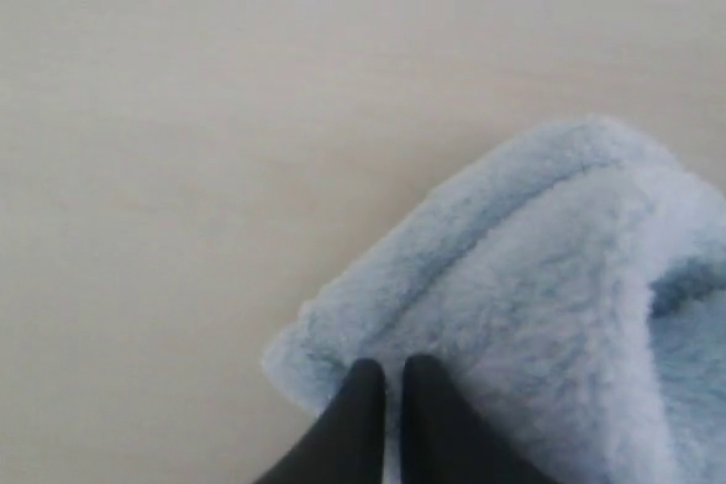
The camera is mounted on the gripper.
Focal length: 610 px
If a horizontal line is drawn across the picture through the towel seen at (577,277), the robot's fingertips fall below it.
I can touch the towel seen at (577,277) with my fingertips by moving 1.1 inches right, 1.4 inches up and 0.3 inches back.
